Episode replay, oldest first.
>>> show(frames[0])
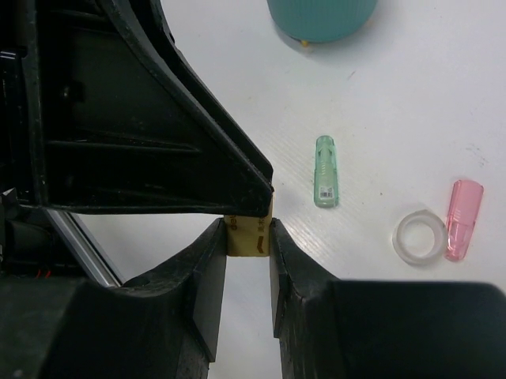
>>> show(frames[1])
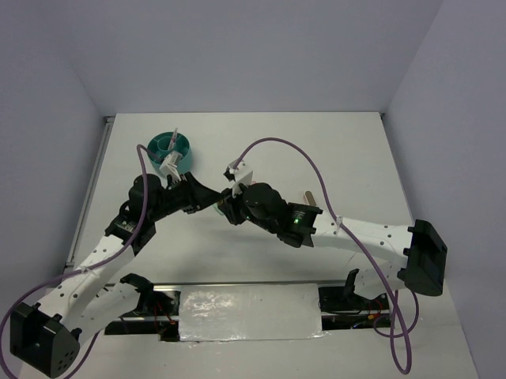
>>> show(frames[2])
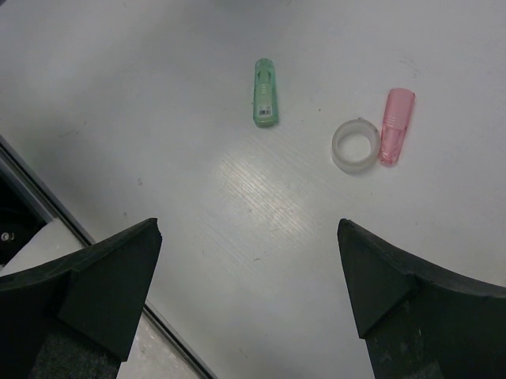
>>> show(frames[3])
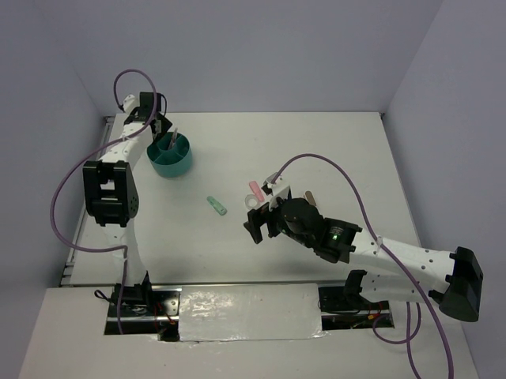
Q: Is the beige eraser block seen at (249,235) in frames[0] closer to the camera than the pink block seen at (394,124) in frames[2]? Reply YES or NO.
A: YES.
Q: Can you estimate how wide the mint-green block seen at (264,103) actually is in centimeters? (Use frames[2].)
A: 2.5cm.
